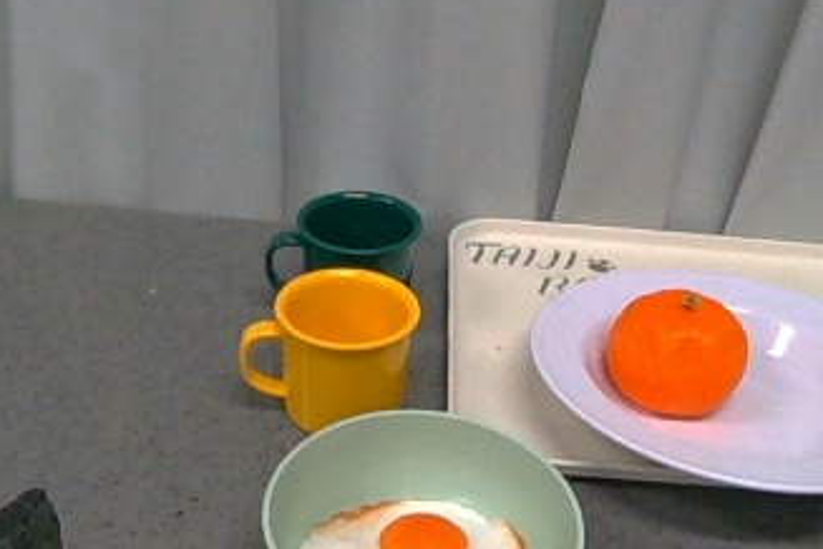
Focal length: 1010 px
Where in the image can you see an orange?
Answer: (680,353)
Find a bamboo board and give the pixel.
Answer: not in view
